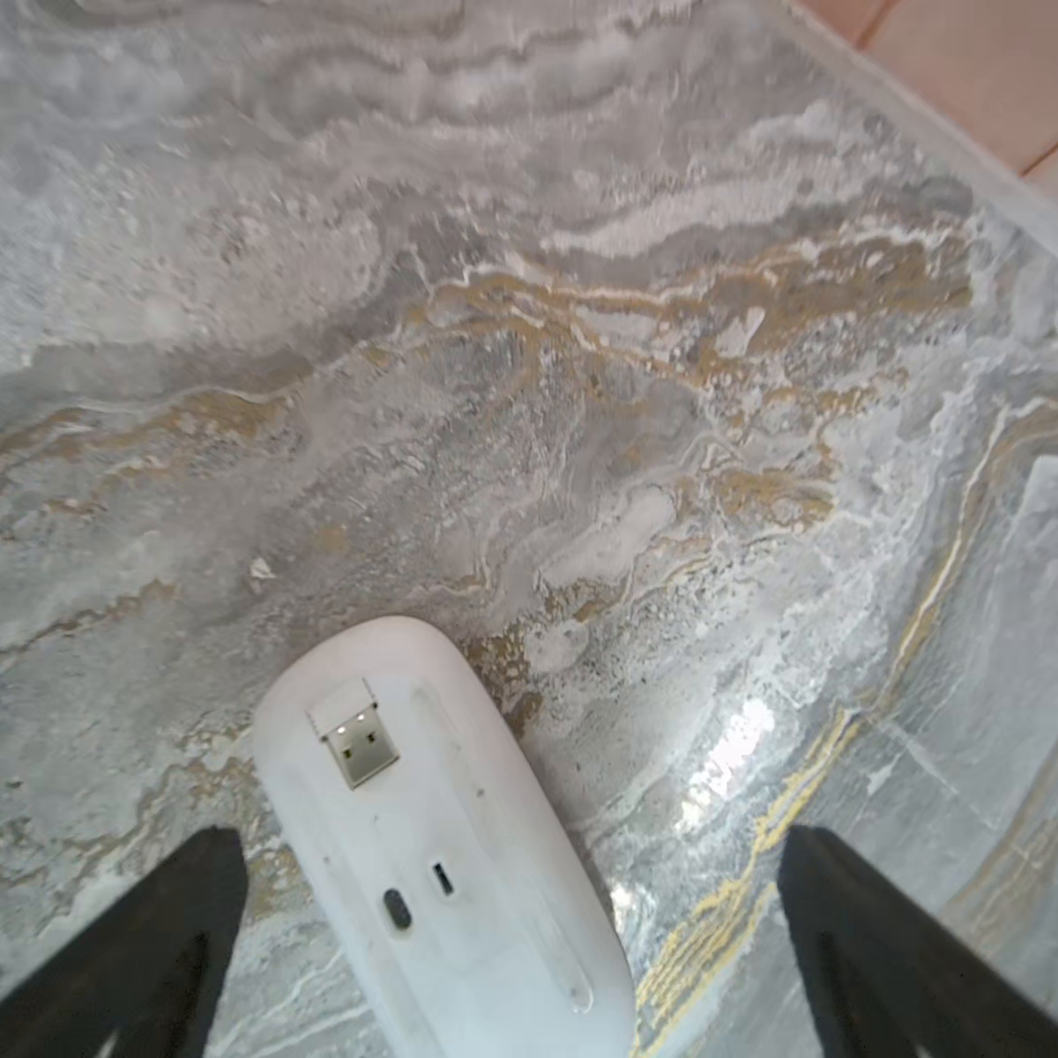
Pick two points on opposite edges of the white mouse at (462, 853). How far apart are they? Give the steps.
True size ≈ 5.4 cm
Edge pixels: (330, 922), (552, 808)
Apparent size = √((552 - 330)² + (922 - 808)²) = 250 px
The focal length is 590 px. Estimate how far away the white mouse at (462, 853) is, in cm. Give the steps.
Distance = focal length × true size / apparent size = 590 × 5.4 / 250 = 12.7 cm
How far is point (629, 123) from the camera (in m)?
0.17
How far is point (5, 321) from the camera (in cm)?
16.8
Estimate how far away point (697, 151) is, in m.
0.17
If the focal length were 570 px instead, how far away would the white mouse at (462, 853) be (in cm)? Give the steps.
Distance = focal length × true size / apparent size = 570 × 5.4 / 250 = 12.3 cm
